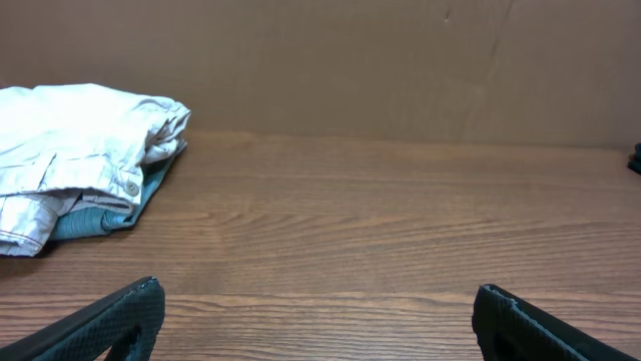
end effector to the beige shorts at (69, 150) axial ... 231 millimetres
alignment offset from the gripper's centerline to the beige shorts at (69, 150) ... left: 252 millimetres, down: 42 millimetres
